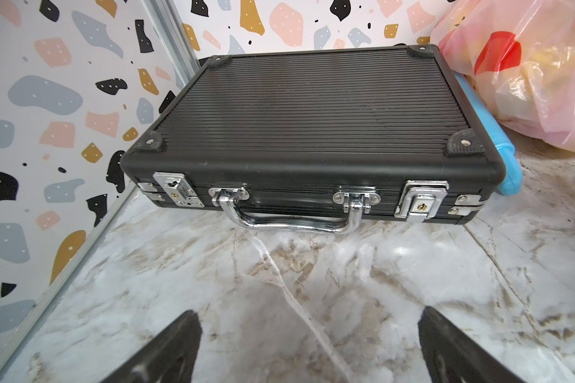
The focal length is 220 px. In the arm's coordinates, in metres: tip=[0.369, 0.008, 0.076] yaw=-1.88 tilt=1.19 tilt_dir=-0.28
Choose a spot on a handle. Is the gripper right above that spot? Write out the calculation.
Handle: pixel (300, 224)
Spot straight below the gripper: (317, 346)
Offset right in the image ~ -0.010 m
Offset up in the image ~ 0.078 m
Image right, in the arm's axes = (cos(yaw), sin(yaw)) = (cos(-1.88), sin(-1.88)) = (-0.304, -0.953)
Image up, in the arm's axes = (-sin(yaw), cos(yaw)) = (0.953, -0.304)
Move = offset right * image right + offset up * image up = -0.010 * (-0.304, -0.953) + 0.078 * (0.953, -0.304) = (0.077, -0.014) m
New position = tip + move = (0.369, 0.008) + (0.077, -0.014) = (0.446, -0.006) m
Distance to move = sqrt(0.077**2 + (-0.014)**2) = 0.078 m
Lined up (within 0.02 m)? 0.078 >= 0.02, so no
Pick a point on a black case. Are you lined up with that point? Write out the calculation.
Black case: pixel (298, 126)
Spot straight below the gripper: (317, 346)
Offset right in the image ~ -0.007 m
Offset up in the image ~ 0.135 m
Image right, in the arm's axes = (cos(yaw), sin(yaw)) = (cos(-1.88), sin(-1.88)) = (-0.304, -0.953)
Image up, in the arm's axes = (-sin(yaw), cos(yaw)) = (0.953, -0.304)
Move = offset right * image right + offset up * image up = -0.007 * (-0.304, -0.953) + 0.135 * (0.953, -0.304) = (0.131, -0.034) m
New position = tip + move = (0.369, 0.008) + (0.131, -0.034) = (0.500, -0.026) m
Distance to move = sqrt(0.131**2 + (-0.034)**2) = 0.135 m
Lined up (within 0.02 m)? 0.135 >= 0.02, so no
